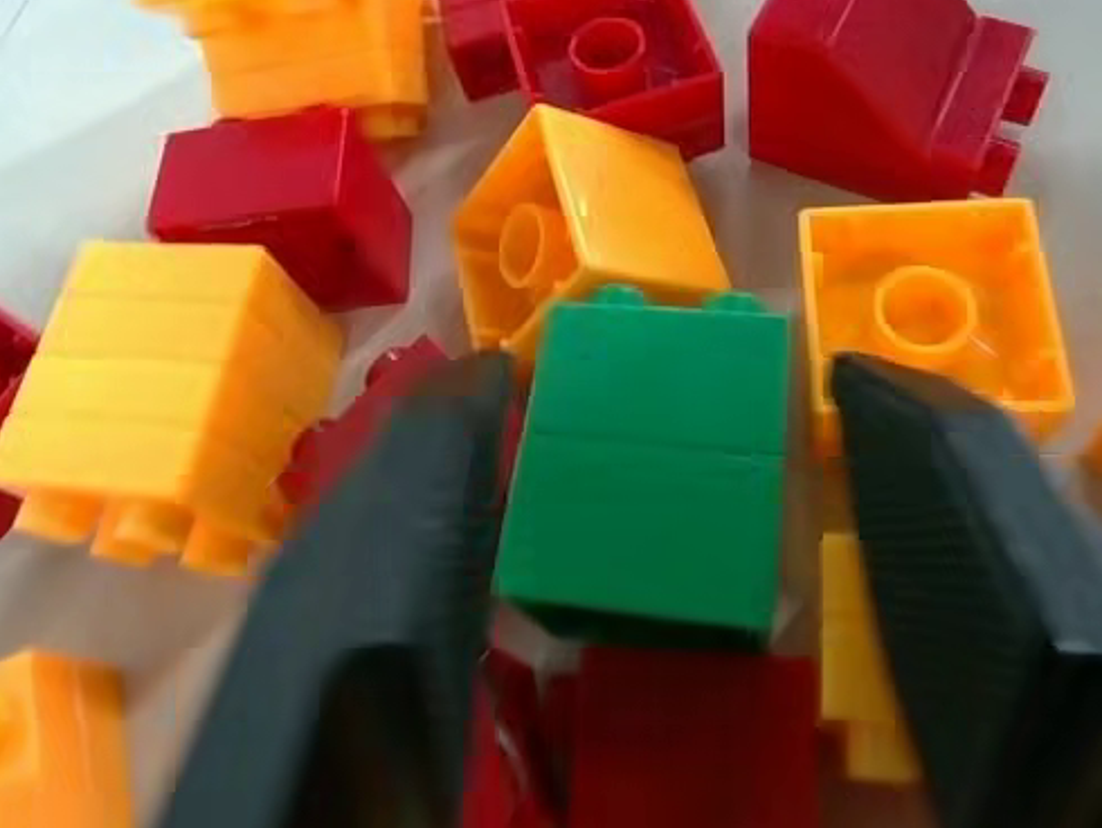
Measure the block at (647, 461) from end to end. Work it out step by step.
Physical span ≈ 3.6 cm
Edges: (634, 619), (660, 305)
Span in pixels = √((660 - 634)² + (619 - 305)²) = 315 px
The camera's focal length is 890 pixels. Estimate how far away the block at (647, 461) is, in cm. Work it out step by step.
Depth = focal length · physical span / span in pixels = 890 · 3.6 / 315 = 10.2 cm
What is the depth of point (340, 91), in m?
0.150
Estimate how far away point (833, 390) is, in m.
0.106
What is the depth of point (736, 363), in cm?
10.1
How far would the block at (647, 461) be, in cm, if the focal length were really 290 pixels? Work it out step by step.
Depth = focal length · physical span / span in pixels = 290 · 3.6 / 315 = 3.3 cm
